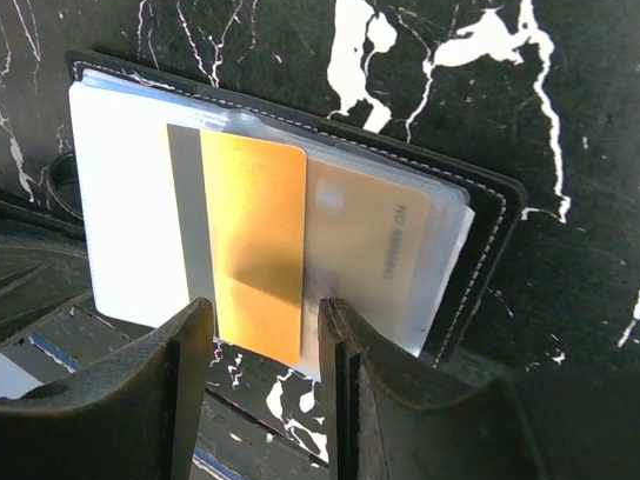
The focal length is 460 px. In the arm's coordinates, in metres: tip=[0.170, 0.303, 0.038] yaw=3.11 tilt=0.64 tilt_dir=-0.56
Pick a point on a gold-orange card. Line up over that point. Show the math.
Gold-orange card: pixel (254, 244)
Spot straight below the gripper: (280, 291)
Gap right in the picture ≈ -0.010 m
Gap up in the picture ≈ 0.016 m
Picture right, in the arm's axes = (cos(yaw), sin(yaw)) = (cos(3.11), sin(3.11)) = (-1.000, 0.032)
Picture up, in the arm's axes = (-sin(yaw), cos(yaw)) = (-0.032, -1.000)
Move = gap right * picture right + gap up * picture up = -0.010 * (-1.000, 0.032) + 0.016 * (-0.032, -1.000) = (0.009, -0.016) m
Target = tip + move = (0.170, 0.303) + (0.009, -0.016) = (0.179, 0.287) m
Distance to move = sqrt(0.009^2 + (-0.016)^2) = 0.018 m
Lined up before moving (within 0.02 m)? 0.018 < 0.02, so yes
